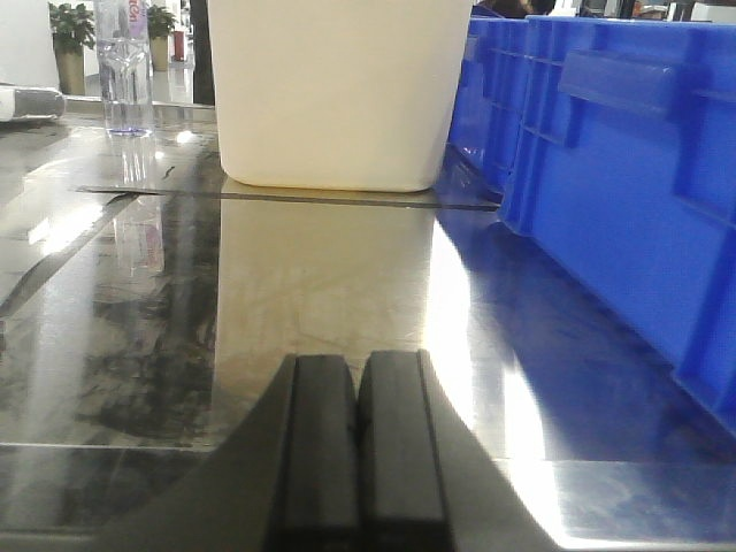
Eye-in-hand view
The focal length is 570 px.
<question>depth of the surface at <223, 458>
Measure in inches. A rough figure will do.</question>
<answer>About 3 in</answer>
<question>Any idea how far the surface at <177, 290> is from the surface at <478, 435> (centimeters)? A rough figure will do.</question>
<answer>About 20 cm</answer>
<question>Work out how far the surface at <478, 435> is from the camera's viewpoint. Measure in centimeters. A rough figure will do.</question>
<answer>About 24 cm</answer>
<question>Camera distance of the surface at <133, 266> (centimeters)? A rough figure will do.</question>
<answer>About 37 cm</answer>
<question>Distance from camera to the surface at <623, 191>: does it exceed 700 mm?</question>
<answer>No</answer>
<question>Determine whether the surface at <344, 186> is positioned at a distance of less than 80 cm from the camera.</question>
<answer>Yes</answer>
